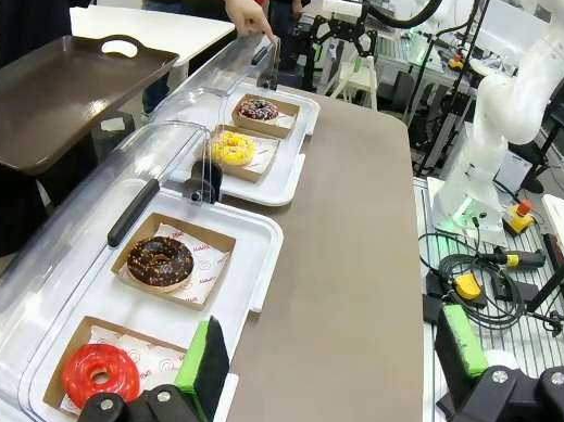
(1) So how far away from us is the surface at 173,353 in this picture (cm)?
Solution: 44.7 cm
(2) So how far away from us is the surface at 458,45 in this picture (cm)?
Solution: 275.0 cm
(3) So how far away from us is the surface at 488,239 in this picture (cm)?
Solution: 96.0 cm
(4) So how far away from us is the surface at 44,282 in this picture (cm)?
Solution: 30.1 cm
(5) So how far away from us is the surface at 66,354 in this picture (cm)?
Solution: 39.9 cm
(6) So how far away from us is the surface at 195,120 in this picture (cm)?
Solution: 56.6 cm
